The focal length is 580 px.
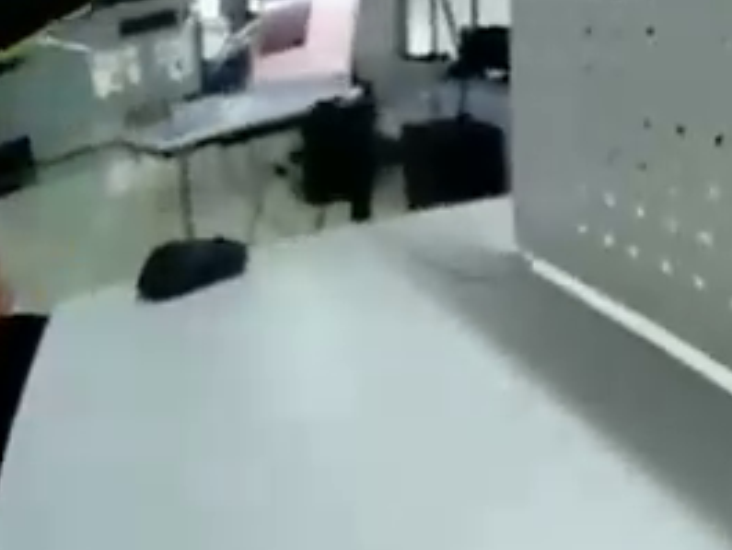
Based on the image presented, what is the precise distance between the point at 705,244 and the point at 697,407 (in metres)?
0.08

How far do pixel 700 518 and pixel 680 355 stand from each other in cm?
12.6

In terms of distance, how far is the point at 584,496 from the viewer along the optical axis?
0.21m

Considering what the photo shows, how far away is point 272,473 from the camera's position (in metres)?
0.25

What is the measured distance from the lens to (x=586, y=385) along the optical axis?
278 millimetres

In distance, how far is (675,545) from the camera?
0.17 meters

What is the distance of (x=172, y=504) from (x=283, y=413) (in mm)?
78

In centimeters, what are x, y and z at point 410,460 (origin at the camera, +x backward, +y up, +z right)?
(-24.7, -8.1, 1.8)

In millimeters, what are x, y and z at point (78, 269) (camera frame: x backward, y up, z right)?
(-3240, 81, -1749)

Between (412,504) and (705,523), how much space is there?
0.384 ft

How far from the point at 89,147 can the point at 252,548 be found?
18.712 ft

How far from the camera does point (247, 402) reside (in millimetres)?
307

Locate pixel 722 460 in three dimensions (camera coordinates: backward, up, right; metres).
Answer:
(-0.210, -0.079, 0.152)

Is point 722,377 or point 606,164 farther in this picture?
point 606,164

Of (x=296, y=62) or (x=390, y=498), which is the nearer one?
(x=390, y=498)

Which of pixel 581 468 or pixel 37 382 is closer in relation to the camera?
pixel 581 468

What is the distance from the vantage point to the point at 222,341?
1.249 ft

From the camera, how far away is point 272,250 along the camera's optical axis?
1.778 ft

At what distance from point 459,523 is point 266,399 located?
13.8 centimetres

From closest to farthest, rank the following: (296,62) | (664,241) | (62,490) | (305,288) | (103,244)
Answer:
(62,490) → (664,241) → (305,288) → (296,62) → (103,244)

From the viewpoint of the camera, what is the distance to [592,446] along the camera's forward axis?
9.24 inches

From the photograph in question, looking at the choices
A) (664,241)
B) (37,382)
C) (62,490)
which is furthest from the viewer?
(37,382)

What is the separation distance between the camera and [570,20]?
0.32m
